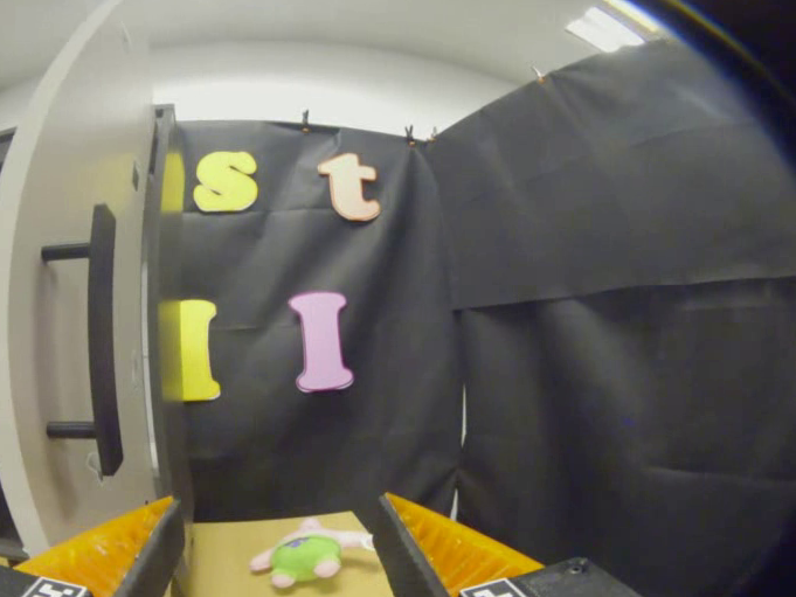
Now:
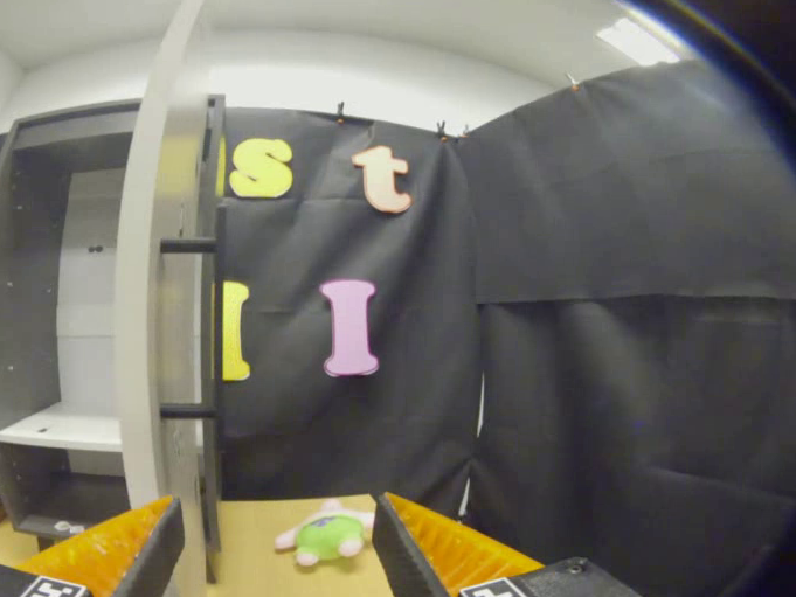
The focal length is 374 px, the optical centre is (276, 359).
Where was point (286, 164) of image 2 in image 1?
[251, 176]
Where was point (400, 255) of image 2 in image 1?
[371, 264]
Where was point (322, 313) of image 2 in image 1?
[292, 328]
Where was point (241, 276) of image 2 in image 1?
[207, 293]
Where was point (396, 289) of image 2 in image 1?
[369, 299]
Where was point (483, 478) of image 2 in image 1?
[470, 488]
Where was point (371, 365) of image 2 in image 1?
[345, 378]
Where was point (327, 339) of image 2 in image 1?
[299, 354]
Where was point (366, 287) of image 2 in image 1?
[336, 299]
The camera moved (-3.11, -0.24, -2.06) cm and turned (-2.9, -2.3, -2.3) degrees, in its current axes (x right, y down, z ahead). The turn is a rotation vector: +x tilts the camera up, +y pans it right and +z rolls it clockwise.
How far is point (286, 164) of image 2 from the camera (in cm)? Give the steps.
Same point in image 1: (251, 176)
Lens distortion: too large to triangulate
Estimated depth ~ 77.1 cm
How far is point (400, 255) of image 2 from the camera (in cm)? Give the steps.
Same point in image 1: (371, 264)
Lens distortion: too large to triangulate
Estimated depth ~ 82.3 cm
